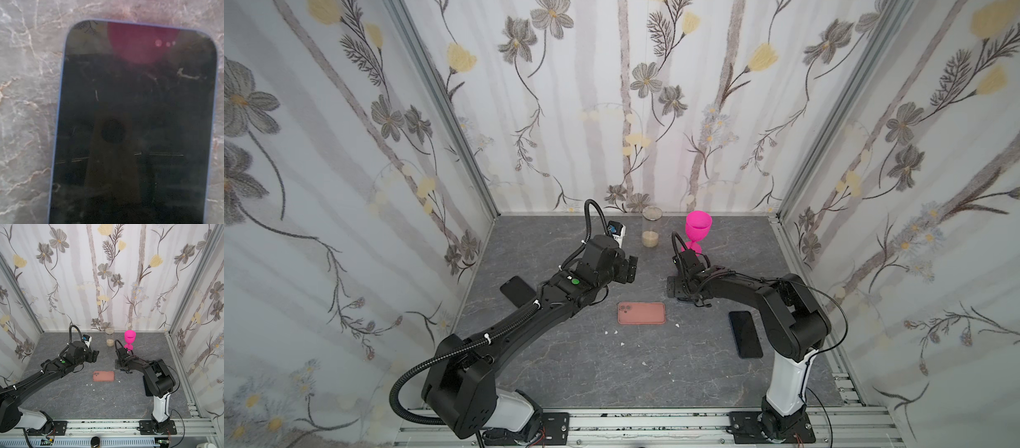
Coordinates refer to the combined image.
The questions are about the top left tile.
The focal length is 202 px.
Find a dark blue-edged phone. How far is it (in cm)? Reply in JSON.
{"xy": [133, 150], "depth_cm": 9.2}
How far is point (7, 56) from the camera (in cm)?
10.1
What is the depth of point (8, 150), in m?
0.100
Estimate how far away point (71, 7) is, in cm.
10.3
